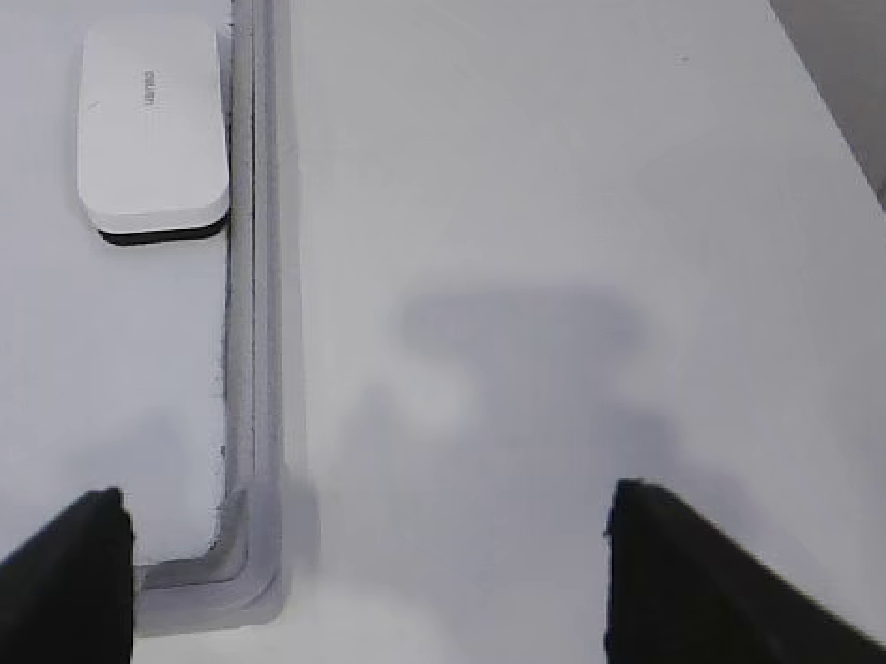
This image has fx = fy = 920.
Is the breadth of the white eraser near x=151, y=102 smaller than 1.5 inches? Yes or no?
No.
Camera-to-white eraser near x=151, y=102 range? A rough figure will do. Tell me briefly.
Approximately 17 inches.
